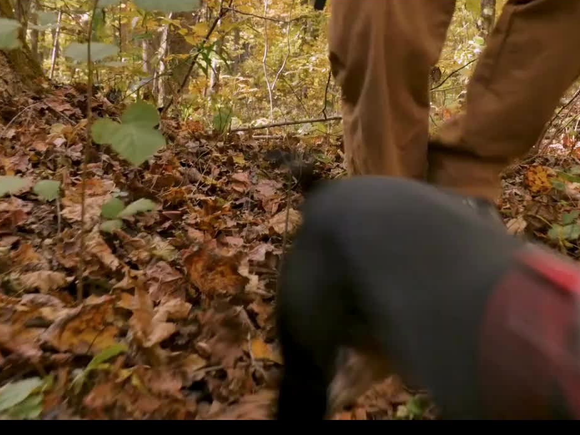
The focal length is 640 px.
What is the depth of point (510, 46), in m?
1.198
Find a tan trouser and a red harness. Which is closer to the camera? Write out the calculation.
Tan trouser: at (494, 86), depth ≈ 122.3 cm
Red harness: at (539, 343), depth ≈ 68.1 cm
Depths: 68.1 < 122.3
Closer: red harness
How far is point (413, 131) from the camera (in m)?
1.268
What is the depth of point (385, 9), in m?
1.130
